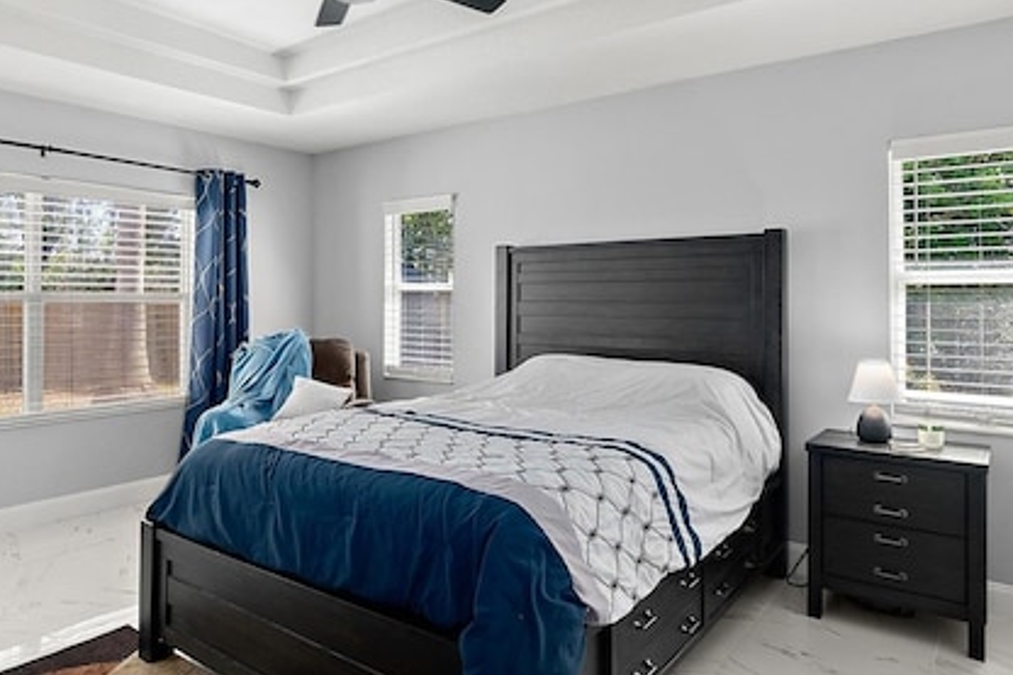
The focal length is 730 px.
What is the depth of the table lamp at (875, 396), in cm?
302.3
